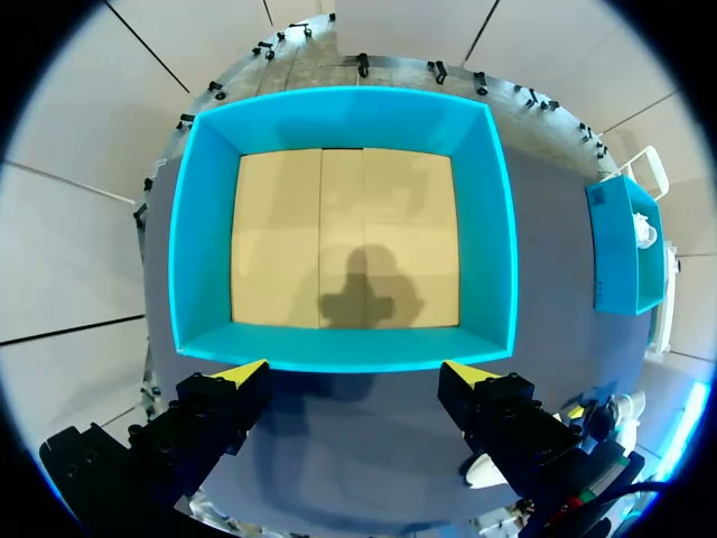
Taking depth into account, the point at <503, 291> and the point at <475, 212> are 0.12 m apart.
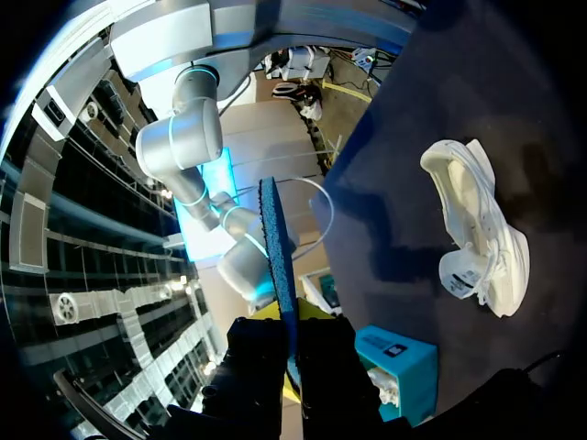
Taking depth into account, the point at <172, 261> and the point at <420, 287> are 6.45 m apart.
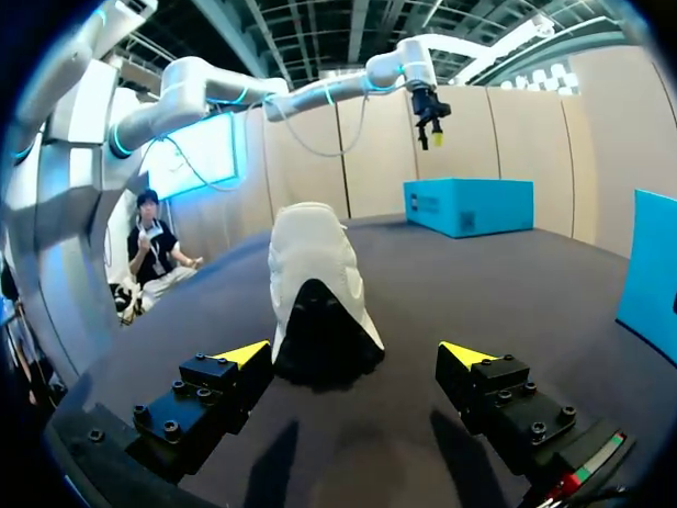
Taking depth into account, the point at <199, 207> and the point at <282, 246> are 2.28 m apart.
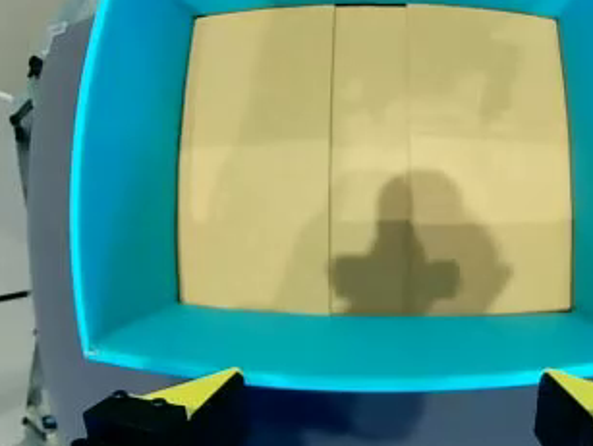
Taking depth into account, the point at <159, 172> and the point at <391, 62> are 0.22 m apart.
